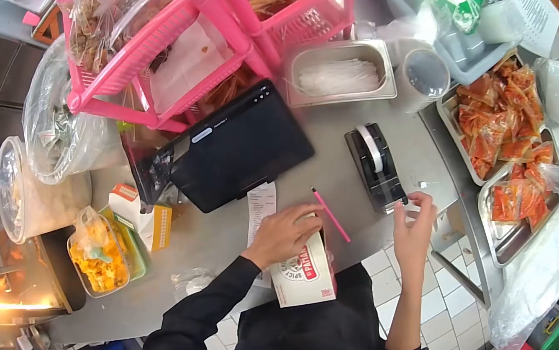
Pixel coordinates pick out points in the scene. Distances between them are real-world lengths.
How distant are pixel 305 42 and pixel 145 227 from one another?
552mm

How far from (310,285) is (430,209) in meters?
0.25

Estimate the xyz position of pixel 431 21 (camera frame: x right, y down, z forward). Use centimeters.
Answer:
(27.4, -26.3, 33.6)

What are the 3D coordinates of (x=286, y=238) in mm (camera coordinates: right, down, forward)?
(12, 103, 411)

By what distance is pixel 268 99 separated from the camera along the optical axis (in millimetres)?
392

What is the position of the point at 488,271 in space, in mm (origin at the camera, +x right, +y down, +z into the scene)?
(493, 229, 421)

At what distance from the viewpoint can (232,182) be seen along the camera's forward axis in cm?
49.3

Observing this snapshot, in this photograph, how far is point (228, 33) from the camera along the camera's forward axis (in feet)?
0.86

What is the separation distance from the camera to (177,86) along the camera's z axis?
0.38 metres

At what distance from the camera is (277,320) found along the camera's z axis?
456 mm

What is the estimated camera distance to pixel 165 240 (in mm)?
500

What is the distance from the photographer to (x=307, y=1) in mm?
306

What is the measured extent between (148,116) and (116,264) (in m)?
0.48

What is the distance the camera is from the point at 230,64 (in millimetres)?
321

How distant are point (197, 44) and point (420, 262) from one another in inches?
19.15

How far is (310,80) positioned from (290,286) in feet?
1.22

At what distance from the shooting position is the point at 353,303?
19.23 inches

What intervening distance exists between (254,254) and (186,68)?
332mm
